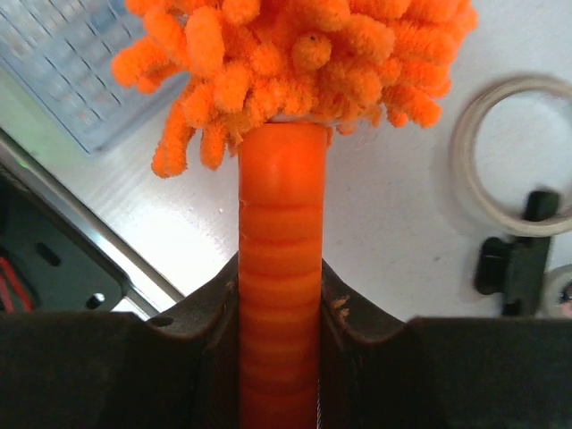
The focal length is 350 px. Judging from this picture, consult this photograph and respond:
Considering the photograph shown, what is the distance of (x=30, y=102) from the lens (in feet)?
0.61

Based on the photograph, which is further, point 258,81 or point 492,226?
point 492,226

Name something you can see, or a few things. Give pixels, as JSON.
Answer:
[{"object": "tape ring", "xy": [514, 152]}]

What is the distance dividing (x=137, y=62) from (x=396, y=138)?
6.36 inches

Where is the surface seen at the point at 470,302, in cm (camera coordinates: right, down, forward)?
(11.8, 5.4, 22.4)

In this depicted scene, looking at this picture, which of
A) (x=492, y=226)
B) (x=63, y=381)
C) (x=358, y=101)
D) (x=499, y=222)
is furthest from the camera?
(x=492, y=226)

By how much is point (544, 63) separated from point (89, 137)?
0.26 meters

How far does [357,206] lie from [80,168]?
0.517 ft

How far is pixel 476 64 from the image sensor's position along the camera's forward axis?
0.679 feet

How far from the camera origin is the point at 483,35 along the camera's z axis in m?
0.20

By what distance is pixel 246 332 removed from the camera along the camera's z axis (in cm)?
9.6

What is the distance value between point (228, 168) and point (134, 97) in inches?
2.35

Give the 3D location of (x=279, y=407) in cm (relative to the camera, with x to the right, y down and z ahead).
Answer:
(-0.2, 5.1, 9.6)

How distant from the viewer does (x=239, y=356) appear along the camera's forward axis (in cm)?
9.7

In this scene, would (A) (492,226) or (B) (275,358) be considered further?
(A) (492,226)

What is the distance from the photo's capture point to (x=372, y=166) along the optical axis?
0.685ft

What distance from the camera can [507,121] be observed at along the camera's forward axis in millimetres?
212

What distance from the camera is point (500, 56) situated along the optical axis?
8.18 inches
